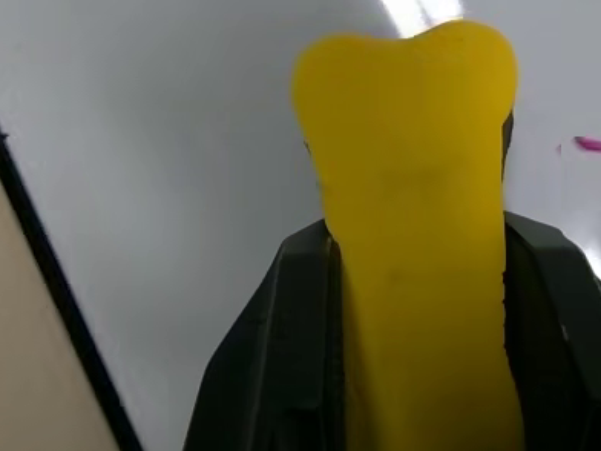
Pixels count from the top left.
depth of the spot at pixel [36, 80]
(A) 0.07 meters
(B) 0.24 meters
(C) 0.43 meters
(D) 0.13 meters
(D) 0.13 meters
How far is the spot at pixel [515, 11] to the spot at pixel [600, 52]?
0.02 meters
Depth of the spot at pixel [515, 11] minus depth of the spot at pixel [471, 399]?
(A) 0.07 meters
(B) 0.04 meters
(C) 0.11 meters
(D) 0.02 meters
(B) 0.04 meters
Check: the spot at pixel [568, 356] nearer than 0.1 meters to camera?
(A) Yes
(B) No
(A) Yes
Need to know the nearer one: the spot at pixel [235, 362] or the spot at pixel [59, 244].
(A) the spot at pixel [59, 244]
(B) the spot at pixel [235, 362]
(B) the spot at pixel [235, 362]
Where along the depth axis is the spot at pixel [600, 52], counting from the camera?
(A) 0.22 meters
(B) 0.12 meters
(B) 0.12 meters
